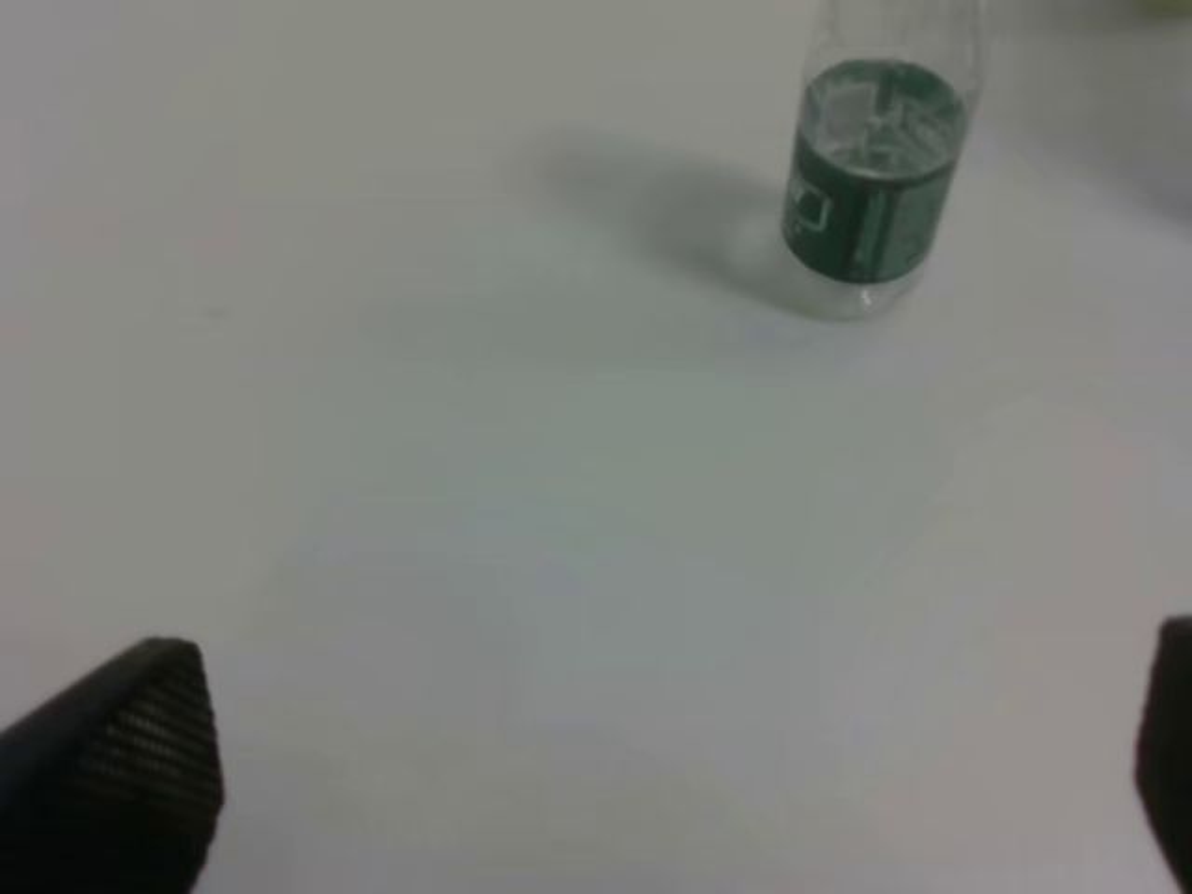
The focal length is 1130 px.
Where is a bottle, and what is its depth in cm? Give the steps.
Location: (896, 66)
Edge pixels: (795, 142), (953, 166)
Size in the image = √((953 - 795)² + (166 - 142)²) = 160 px
True size ≈ 5.2 cm
Depth = focal length · true size / size in the image = 1130 · 5.2 / 160 = 36.7 cm
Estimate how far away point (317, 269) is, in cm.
43.2
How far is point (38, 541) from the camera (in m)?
0.363
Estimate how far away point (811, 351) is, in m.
0.409
